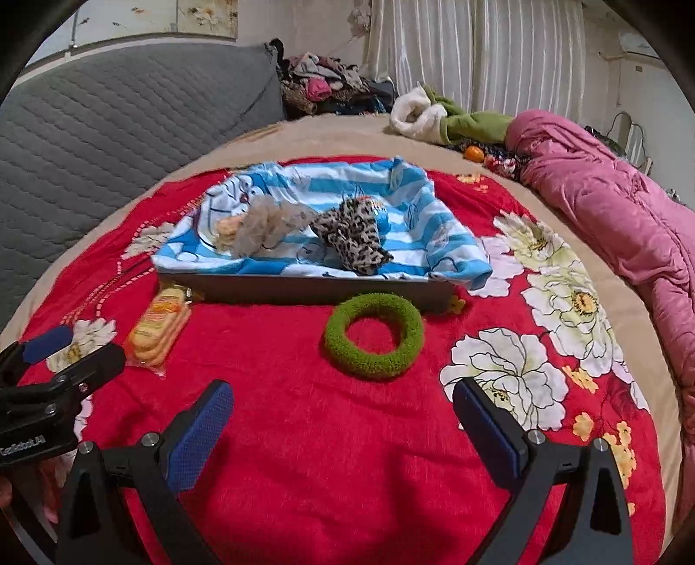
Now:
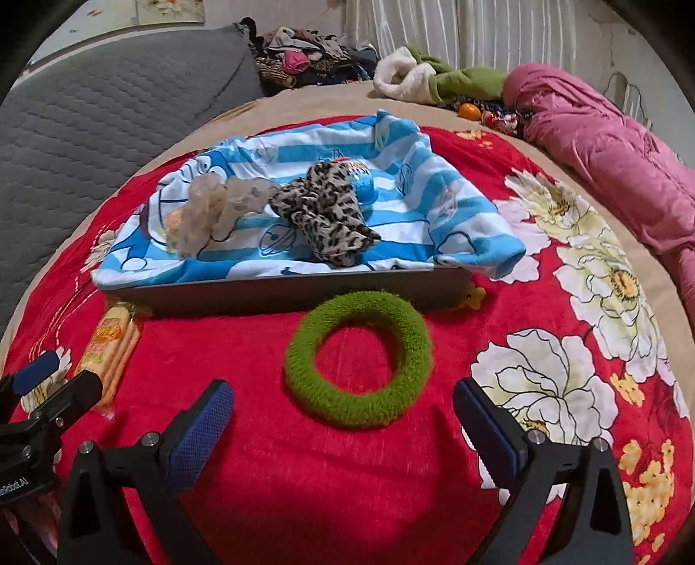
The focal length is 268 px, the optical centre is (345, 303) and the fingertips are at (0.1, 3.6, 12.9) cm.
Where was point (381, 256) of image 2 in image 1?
[393, 271]
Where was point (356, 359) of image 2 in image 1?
[373, 335]
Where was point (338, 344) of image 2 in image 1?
[360, 326]
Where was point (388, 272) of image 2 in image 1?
[397, 281]
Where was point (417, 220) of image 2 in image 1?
[419, 248]
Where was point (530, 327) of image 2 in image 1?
[496, 327]
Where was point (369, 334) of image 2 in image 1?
[380, 322]
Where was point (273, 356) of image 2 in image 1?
[311, 333]
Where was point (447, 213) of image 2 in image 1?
[440, 244]
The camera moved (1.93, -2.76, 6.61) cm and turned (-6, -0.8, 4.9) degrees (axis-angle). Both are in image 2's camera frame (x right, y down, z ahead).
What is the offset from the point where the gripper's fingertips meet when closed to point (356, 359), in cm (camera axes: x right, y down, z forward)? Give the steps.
In image 1: (373, 335)
Lens distortion: small
With the camera's turn undone = (373, 335) rotated by (6, 0.8, -4.9) degrees = (378, 304)
Shift in y = 304 - 359 = -55 px
Pixels from centre = 304 - 303 = 1 px
Depth = (focal length · move down - pixels from centre · move ahead) / shift = (268 · (-2.76) - 1 · 6.61) / (-55) = (-739.68 - 6.61) / (-55) = -746.29 / (-55) = 13.6 cm
Right of the camera = (x - centre x) · depth / focal length = (356 - 345) · 13.6 / 268 = 0.6 cm
Down from the camera = (y - centre y) · depth / focal length = (359 - 303) · 13.6 / 268 = 2.8 cm
From the fingertips = (right, down, depth) - fingertips = (0.6, 2.8, 13.6) - (0.1, 3.6, 12.9) = (0.5, -0.8, 0.7) cm
Is that point where the fingertips would close? maybe
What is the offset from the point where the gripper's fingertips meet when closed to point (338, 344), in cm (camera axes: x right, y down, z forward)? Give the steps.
In image 1: (360, 326)
Lens distortion: small
With the camera's turn undone = (360, 326) rotated by (6, 0.8, -4.9) degrees = (364, 296)
Shift in y = 296 - 344 = -48 px
Pixels from centre = 296 - 303 = -7 px
Depth = (focal length · move down - pixels from centre · move ahead) / shift = (268 · (-2.76) - (-7) · 6.61) / (-48) = (-739.68 - (-46.27)) / (-48) = -693.41 / (-48) = 14.4 cm
Right of the camera = (x - centre x) · depth / focal length = (338 - 345) · 14.4 / 268 = -0.4 cm
Down from the camera = (y - centre y) · depth / focal length = (344 - 303) · 14.4 / 268 = 2.2 cm
From the fingertips = (right, down, depth) - fingertips = (-0.4, 2.2, 14.4) - (0.1, 3.6, 12.9) = (-0.5, -1.4, 1.5) cm
Is that point where the fingertips would close? no
